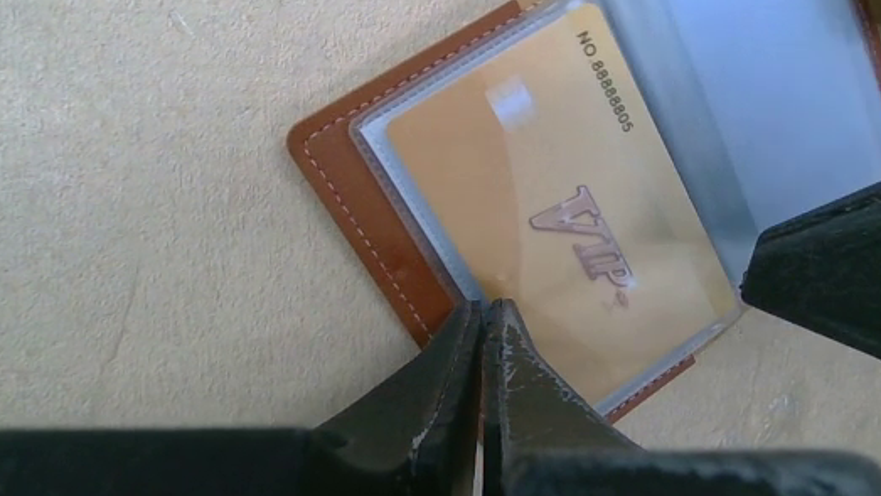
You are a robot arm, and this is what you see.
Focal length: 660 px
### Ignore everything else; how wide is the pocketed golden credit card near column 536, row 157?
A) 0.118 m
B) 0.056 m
B

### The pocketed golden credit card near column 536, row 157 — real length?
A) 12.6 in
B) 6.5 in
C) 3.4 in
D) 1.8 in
C

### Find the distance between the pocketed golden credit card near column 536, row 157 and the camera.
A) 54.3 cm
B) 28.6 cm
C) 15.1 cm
C

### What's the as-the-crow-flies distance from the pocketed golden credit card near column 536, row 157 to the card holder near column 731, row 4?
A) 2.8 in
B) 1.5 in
A

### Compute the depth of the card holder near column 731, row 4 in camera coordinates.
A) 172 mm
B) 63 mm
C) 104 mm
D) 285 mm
A

